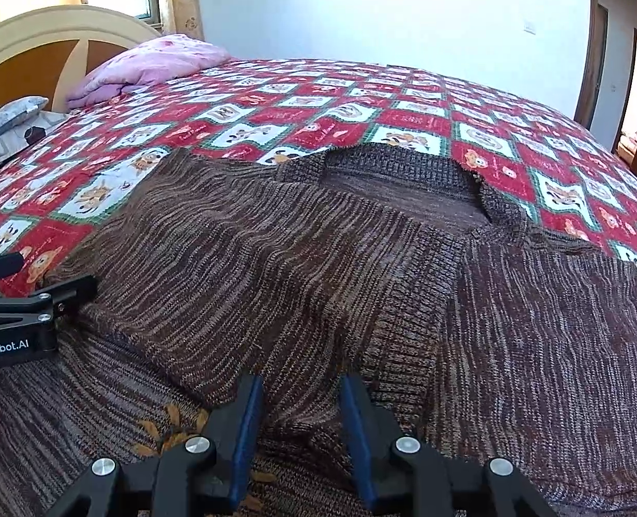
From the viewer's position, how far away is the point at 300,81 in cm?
63.6

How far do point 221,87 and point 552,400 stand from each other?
2.610 ft

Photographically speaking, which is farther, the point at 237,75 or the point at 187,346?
the point at 237,75

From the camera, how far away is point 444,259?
153 millimetres

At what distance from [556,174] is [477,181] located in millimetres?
217

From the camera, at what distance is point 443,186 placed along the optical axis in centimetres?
23.4

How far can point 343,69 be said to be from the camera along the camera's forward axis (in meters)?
0.805

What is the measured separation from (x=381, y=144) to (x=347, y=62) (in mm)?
1043

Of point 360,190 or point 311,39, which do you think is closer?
point 360,190

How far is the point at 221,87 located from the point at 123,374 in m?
0.728

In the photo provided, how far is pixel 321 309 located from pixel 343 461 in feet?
0.200

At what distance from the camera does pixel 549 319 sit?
0.130 m

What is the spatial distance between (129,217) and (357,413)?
0.657 ft

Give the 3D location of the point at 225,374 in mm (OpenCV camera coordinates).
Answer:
(-36, 44, 111)

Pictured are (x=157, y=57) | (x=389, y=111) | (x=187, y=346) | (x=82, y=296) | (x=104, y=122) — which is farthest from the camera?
(x=157, y=57)

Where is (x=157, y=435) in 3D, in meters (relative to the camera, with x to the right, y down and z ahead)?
(-0.058, 0.063, 0.090)

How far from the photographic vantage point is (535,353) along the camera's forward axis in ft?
0.383

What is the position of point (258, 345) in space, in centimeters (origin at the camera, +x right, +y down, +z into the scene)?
(-2.4, 3.5, 12.3)

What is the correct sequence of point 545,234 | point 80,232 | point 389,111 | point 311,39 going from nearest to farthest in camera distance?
1. point 545,234
2. point 80,232
3. point 389,111
4. point 311,39

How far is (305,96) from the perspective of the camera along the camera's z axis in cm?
52.0

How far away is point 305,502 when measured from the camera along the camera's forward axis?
0.254 feet

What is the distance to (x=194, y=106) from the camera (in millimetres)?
494

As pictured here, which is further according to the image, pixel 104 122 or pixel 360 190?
pixel 104 122
